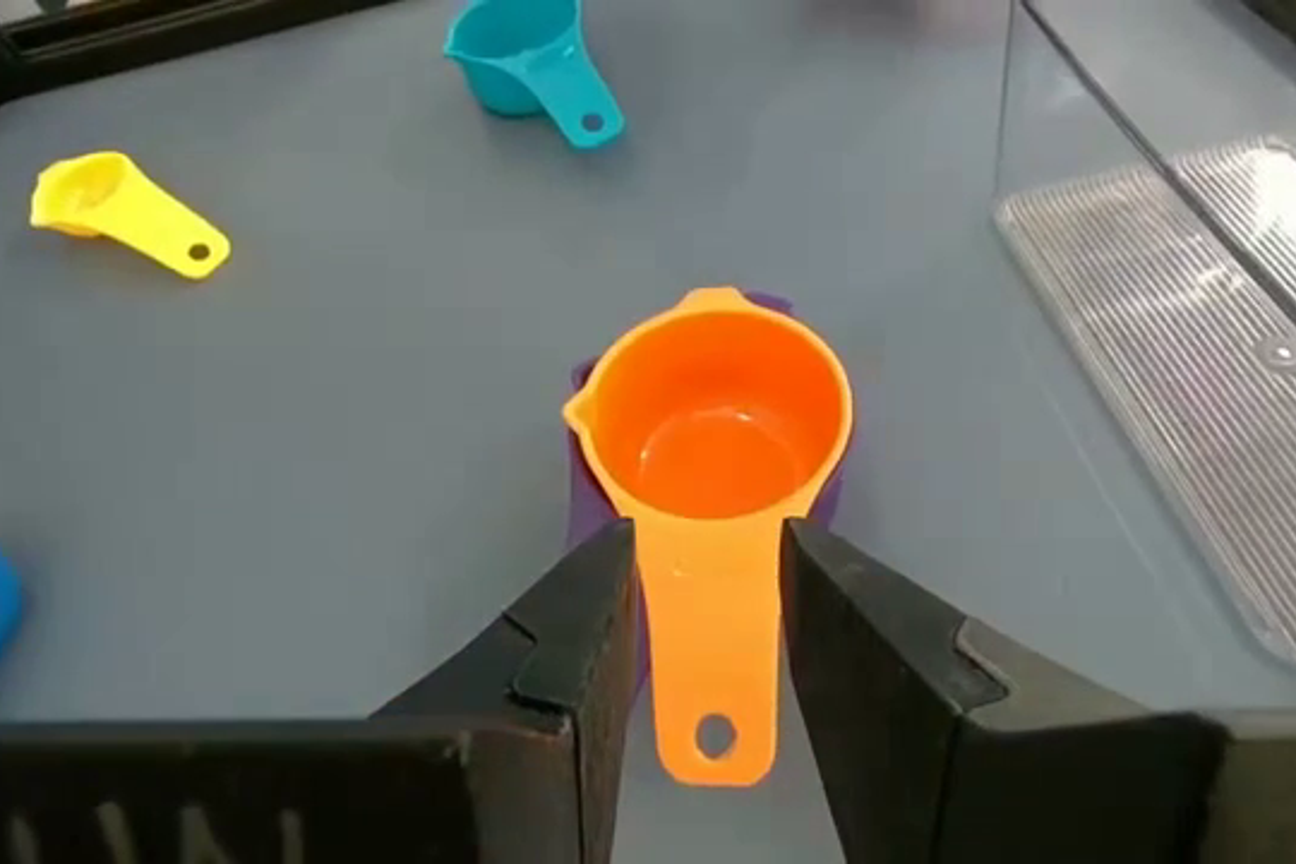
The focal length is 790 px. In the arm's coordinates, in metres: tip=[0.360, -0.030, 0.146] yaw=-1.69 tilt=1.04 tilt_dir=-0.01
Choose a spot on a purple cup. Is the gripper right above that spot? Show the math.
Purple cup: at (591, 500)
Spot straight below the gripper: (783, 812)
Offset right in the image ≈ -0.045 m
Offset up in the image ≈ 0.071 m
Image right, in the arm's axes = (cos(yaw), sin(yaw)) = (cos(-1.69), sin(-1.69)) = (-0.119, -0.993)
Image up, in the arm's axes = (-sin(yaw), cos(yaw)) = (0.993, -0.119)
Move = offset right * image right + offset up * image up = -0.045 * (-0.119, -0.993) + 0.071 * (0.993, -0.119) = (0.076, 0.036) m
New position = tip + move = (0.360, -0.030) + (0.076, 0.036) = (0.436, 0.006) m
Distance to move = sqrt(0.076^2 + 0.036^2) = 0.084 m
Lined up (within 0.02 m)? 0.084 >= 0.02, so no
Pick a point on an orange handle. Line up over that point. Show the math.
Orange handle: at (709, 685)
Spot straight below the gripper: (783, 812)
Offset right in the image ≈ -0.013 m
Offset up in the image ≈ 0.017 m
Image right, in the arm's axes = (cos(yaw), sin(yaw)) = (cos(-1.69), sin(-1.69)) = (-0.119, -0.993)
Image up, in the arm's axes = (-sin(yaw), cos(yaw)) = (0.993, -0.119)
Move = offset right * image right + offset up * image up = -0.013 * (-0.119, -0.993) + 0.017 * (0.993, -0.119) = (0.018, 0.011) m
New position = tip + move = (0.360, -0.030) + (0.018, 0.011) = (0.378, -0.019) m
Distance to move = sqrt(0.018^2 + 0.011^2) = 0.021 m
Lined up already (within 0.02 m)? 0.021 >= 0.02, so no
